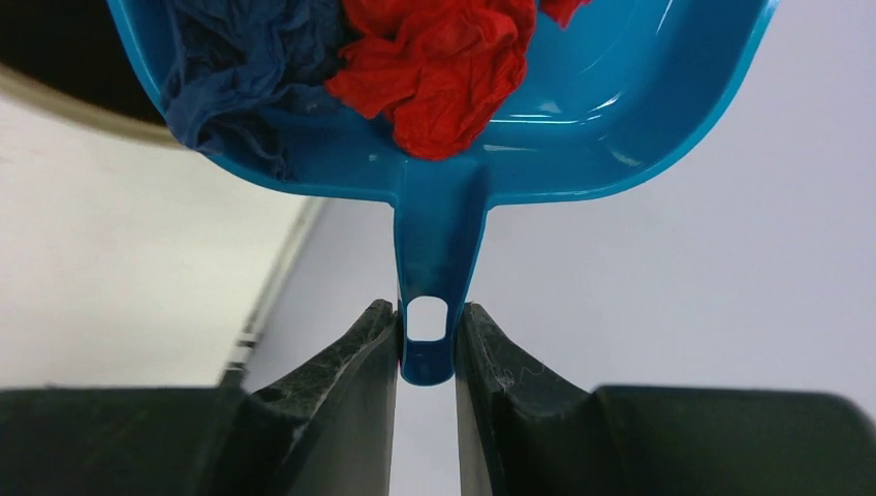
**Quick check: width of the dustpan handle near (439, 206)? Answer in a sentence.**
The real width of the dustpan handle near (439, 206) is roughly 2.0 centimetres.

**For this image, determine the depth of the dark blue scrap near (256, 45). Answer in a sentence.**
In camera coordinates, the dark blue scrap near (256, 45) has a depth of 8.7 centimetres.

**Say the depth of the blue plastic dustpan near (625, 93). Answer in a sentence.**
The blue plastic dustpan near (625, 93) has a depth from the camera of 10.8 centimetres.

